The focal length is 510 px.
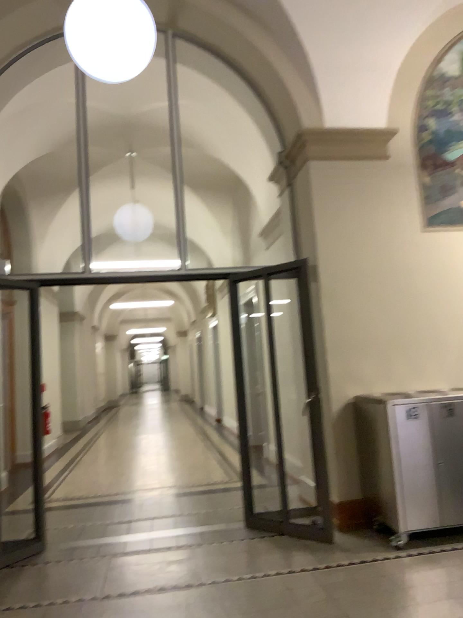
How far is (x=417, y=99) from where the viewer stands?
4.70 metres

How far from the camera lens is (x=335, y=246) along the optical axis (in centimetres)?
437

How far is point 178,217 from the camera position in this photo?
13.3 feet

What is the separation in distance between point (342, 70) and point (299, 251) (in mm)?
1643

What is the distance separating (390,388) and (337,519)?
1.12 metres

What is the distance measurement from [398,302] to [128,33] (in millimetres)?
2953

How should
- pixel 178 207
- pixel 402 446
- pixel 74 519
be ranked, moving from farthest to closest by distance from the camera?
pixel 74 519, pixel 178 207, pixel 402 446

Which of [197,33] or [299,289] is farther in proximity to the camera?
[197,33]

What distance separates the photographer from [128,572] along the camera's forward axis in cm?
344

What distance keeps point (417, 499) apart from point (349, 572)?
72 centimetres

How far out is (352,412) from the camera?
13.7 ft

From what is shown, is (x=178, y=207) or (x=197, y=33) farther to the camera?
(x=197, y=33)

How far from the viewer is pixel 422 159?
4656 millimetres

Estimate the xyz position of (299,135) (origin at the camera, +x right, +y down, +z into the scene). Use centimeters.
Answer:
(61, -148, 455)

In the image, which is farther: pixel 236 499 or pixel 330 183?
pixel 236 499

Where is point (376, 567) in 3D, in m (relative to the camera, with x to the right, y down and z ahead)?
(0.92, 1.67, 3.23)

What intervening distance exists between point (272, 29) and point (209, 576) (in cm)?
428

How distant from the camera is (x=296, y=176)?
447cm

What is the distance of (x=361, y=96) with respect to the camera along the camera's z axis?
456 cm

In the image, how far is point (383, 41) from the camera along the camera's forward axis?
451 centimetres

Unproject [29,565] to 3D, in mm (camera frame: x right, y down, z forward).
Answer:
(-1446, 1883, 3678)

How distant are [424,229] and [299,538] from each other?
2790mm

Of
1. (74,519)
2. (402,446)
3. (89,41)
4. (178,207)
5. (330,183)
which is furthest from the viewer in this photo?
(74,519)
